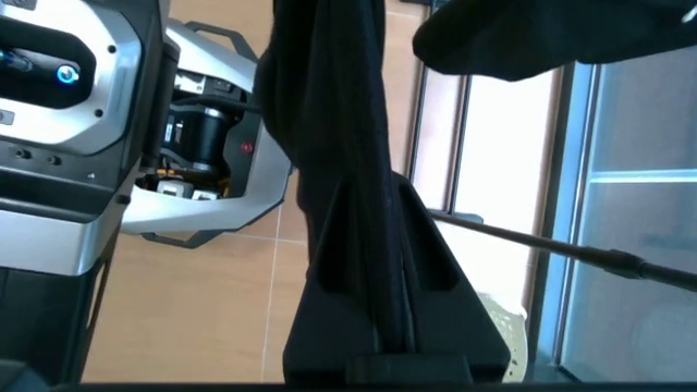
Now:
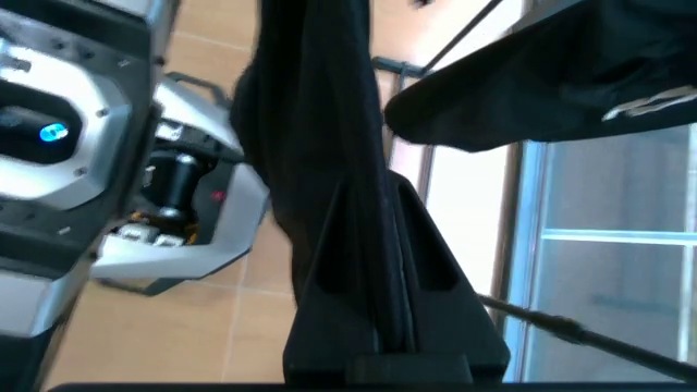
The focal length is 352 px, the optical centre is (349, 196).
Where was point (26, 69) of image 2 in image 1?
[31, 6]
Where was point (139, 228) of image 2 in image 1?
[175, 184]
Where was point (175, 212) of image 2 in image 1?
[207, 167]
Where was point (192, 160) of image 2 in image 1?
[218, 114]
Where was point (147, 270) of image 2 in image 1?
[187, 223]
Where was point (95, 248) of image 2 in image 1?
[125, 194]
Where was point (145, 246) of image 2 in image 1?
[182, 201]
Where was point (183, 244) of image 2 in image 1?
[218, 198]
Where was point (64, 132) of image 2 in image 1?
[78, 72]
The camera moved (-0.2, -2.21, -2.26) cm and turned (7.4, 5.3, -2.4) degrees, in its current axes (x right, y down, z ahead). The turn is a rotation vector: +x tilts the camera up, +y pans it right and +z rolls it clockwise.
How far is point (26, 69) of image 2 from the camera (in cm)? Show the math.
In image 1: (31, 6)
Lens distortion: too large to triangulate
Estimated depth ≈ 31.4 cm
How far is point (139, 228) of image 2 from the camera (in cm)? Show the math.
In image 1: (175, 184)
Lens distortion: small
Without the rotation = (175, 184) rotated by (-7.4, -5.3, 2.4) degrees = (132, 222)
Disparity in x = 132 - 139 = -7 px, too small to triangulate
Estimated depth ≈ 96.7 cm
